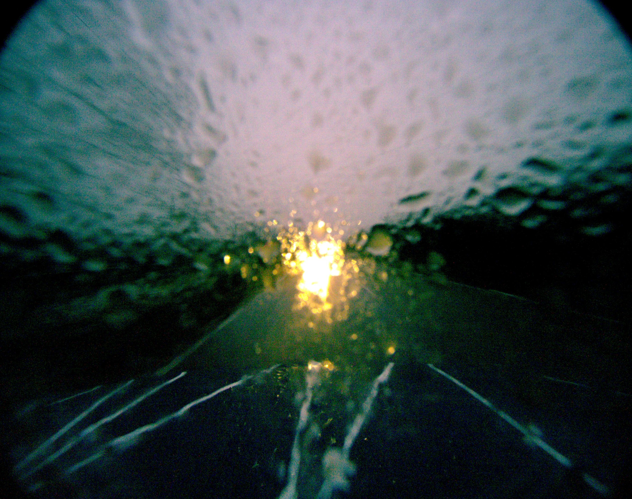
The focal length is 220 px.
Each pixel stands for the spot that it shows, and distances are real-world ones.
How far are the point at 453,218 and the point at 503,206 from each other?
467 cm

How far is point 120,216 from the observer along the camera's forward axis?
33.4ft

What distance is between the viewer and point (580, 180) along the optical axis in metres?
9.07

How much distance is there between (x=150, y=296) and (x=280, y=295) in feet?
52.7

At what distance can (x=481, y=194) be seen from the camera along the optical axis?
14.9m

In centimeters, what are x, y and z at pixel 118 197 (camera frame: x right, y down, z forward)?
(-857, -235, 958)

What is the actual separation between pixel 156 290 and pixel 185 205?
12232 mm

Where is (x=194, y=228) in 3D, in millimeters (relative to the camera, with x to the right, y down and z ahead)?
(-7609, -1486, 13819)

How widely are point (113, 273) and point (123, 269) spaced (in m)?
1.18

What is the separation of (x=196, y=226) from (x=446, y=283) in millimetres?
14152

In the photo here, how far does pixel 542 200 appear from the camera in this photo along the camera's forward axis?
35.3ft

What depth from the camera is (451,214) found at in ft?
64.1

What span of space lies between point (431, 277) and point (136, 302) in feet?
65.6

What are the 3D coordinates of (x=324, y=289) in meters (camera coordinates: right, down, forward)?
(0.32, 1.54, 9.23)

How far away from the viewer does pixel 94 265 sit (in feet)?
67.0

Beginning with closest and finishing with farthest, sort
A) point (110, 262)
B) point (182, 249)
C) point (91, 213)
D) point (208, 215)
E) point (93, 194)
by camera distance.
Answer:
1. point (93, 194)
2. point (91, 213)
3. point (182, 249)
4. point (208, 215)
5. point (110, 262)

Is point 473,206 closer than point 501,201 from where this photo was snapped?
No

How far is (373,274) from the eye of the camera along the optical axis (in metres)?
14.2

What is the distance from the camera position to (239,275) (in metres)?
18.3

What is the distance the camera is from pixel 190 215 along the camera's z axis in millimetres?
13845

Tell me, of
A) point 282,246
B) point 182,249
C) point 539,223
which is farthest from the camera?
point 282,246

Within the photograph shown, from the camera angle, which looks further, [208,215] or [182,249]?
[208,215]

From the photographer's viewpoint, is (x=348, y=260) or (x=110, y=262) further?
(x=348, y=260)
